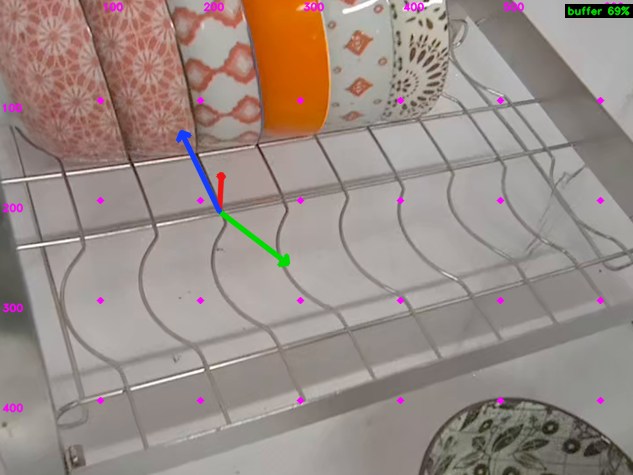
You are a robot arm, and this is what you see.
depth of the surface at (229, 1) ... 0.279 m
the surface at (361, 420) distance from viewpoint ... 0.314 m
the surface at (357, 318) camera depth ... 0.351 m
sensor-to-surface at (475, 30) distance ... 0.565 m
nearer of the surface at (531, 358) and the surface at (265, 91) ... the surface at (265, 91)
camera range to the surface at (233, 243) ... 0.357 m
